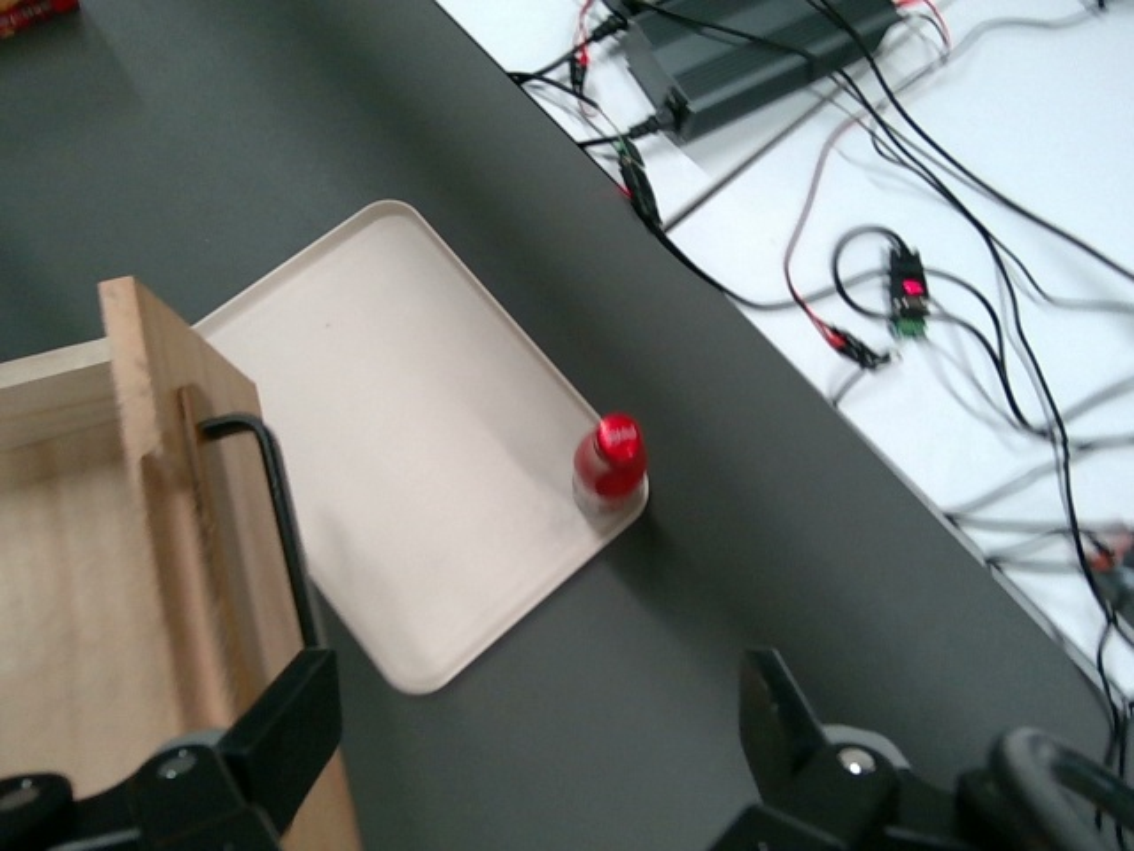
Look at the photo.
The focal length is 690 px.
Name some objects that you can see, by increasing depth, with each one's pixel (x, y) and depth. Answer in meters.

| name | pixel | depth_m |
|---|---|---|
| wooden drawer | [132, 605] | 0.340 |
| red bottle | [610, 461] | 0.430 |
| beige tray | [427, 442] | 0.603 |
| black power supply box | [709, 62] | 0.667 |

